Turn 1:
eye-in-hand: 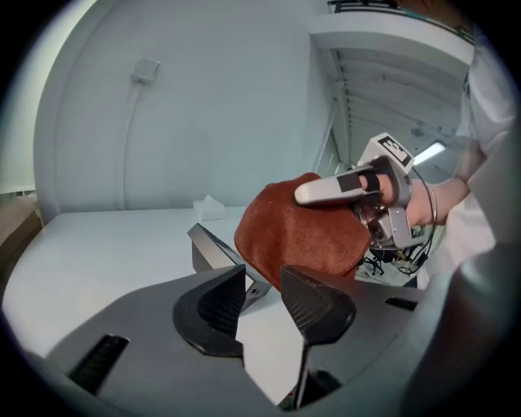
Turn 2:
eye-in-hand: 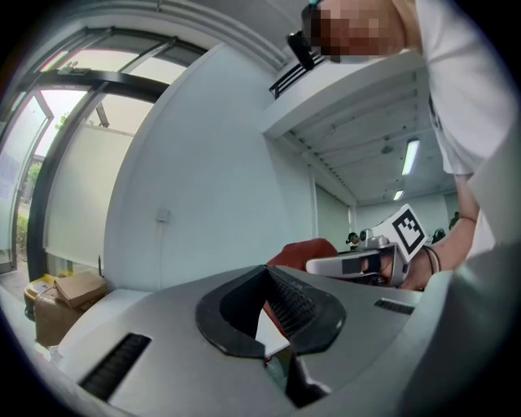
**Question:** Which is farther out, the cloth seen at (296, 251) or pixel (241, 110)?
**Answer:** pixel (241, 110)

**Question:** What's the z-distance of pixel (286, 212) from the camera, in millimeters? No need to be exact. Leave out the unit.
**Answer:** 1453

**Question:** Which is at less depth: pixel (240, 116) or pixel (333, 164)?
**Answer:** pixel (240, 116)

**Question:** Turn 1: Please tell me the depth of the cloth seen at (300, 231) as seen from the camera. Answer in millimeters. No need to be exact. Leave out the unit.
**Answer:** 130

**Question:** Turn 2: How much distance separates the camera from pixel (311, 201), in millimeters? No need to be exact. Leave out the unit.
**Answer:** 1915

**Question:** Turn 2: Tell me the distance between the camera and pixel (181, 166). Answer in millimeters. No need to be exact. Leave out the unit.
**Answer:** 766

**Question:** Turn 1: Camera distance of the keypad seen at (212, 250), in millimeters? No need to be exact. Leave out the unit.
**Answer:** 169

